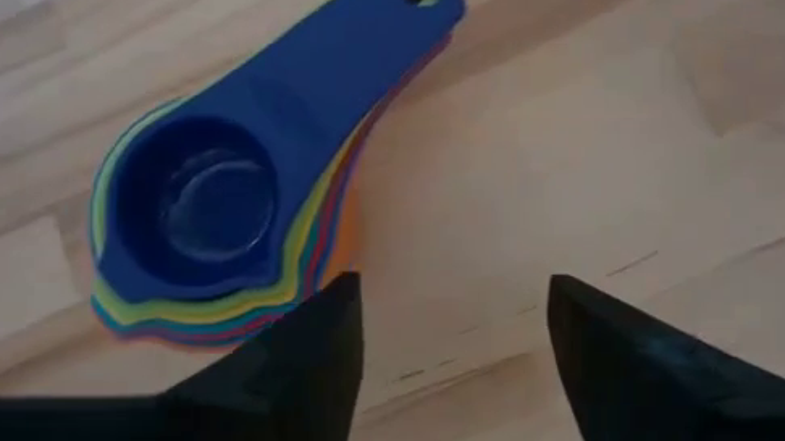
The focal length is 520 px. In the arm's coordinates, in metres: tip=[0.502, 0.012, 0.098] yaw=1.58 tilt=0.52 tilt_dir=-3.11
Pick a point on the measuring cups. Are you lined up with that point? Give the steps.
Measuring cups: at (244, 197)
Where the gripper would land: (447, 300)
Offset right in the image ≈ -0.064 m
Offset up in the image ≈ 0.032 m
Image right, in the arm's axes = (cos(yaw), sin(yaw)) = (cos(1.58), sin(1.58)) = (-0.009, 1.000)
Image up, in the arm's axes = (-sin(yaw), cos(yaw)) = (-1.000, -0.009)
Move = offset right · image right + offset up · image up = -0.064 · (-0.009, 1.000) + 0.032 · (-1.000, -0.009) = (-0.031, -0.064) m
New position = tip + move = (0.502, 0.012) + (-0.031, -0.064) = (0.471, -0.052) m
Length of the move = √((-0.031)² + (-0.064)²) = 0.071 m
Lined up (within 0.02 m)? 0.071 ≥ 0.02, so no
